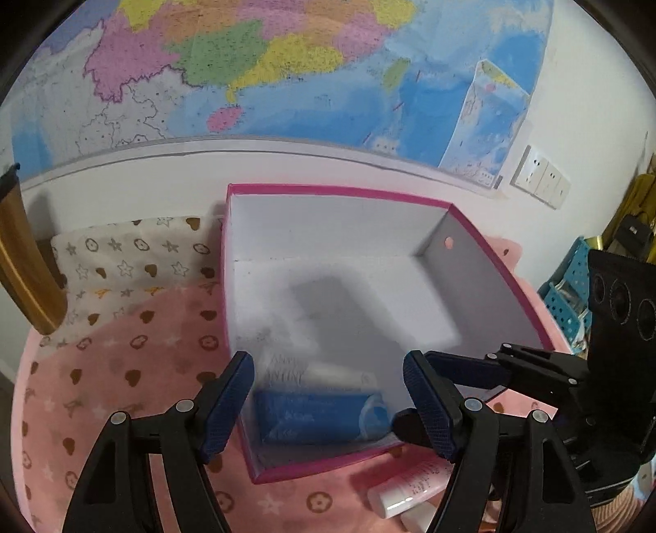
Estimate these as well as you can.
distance camera the pink-rimmed box at x=340, y=190
Measure in centimetres. Return JSON.
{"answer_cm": 25.5}
What distance separates point x=231, y=107 from the camera? Measure in centimetres. Return JSON.
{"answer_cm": 19.1}
hey which is further back, point x=240, y=318 or point x=237, y=258
Return JSON.
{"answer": "point x=237, y=258"}
